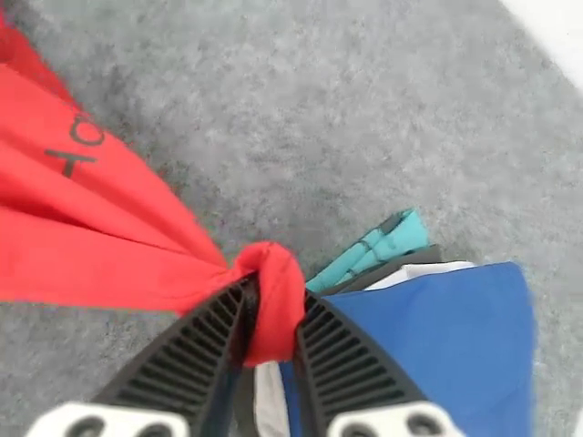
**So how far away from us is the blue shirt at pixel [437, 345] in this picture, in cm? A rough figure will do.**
about 24 centimetres

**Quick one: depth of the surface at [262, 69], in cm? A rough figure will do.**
about 27 centimetres

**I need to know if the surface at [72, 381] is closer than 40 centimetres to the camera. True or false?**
true

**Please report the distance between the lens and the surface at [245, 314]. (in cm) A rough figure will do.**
about 12 centimetres

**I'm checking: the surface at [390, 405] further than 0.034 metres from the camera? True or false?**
true

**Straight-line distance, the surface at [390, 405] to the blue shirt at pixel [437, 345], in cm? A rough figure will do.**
about 17 centimetres

